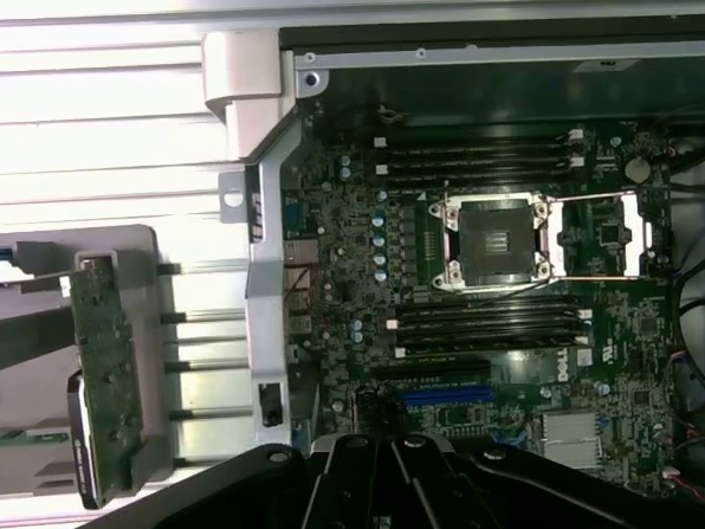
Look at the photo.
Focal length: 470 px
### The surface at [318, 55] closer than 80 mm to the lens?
No.

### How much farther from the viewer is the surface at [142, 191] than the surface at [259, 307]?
165 mm.

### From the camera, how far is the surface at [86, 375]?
294 mm.

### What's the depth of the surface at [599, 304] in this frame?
363 mm.

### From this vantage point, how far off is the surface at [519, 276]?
359 mm.

